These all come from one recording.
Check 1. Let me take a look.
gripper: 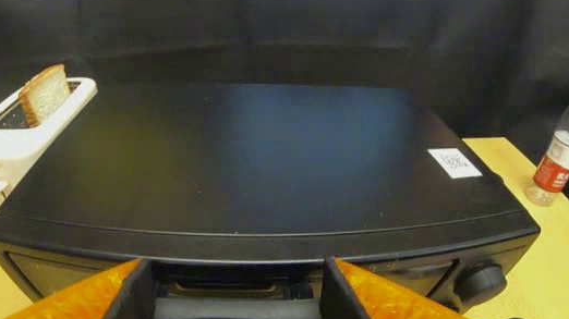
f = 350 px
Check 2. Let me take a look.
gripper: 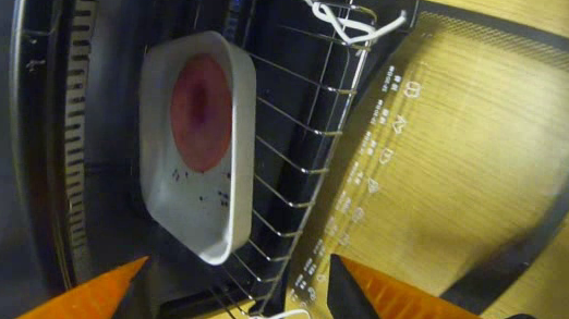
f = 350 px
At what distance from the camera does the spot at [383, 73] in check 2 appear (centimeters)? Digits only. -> 20.6
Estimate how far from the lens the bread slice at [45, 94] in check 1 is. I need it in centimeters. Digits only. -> 32.6
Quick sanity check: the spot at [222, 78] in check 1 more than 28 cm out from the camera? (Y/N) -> Y
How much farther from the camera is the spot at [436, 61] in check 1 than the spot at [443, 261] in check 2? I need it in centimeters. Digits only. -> 41.6
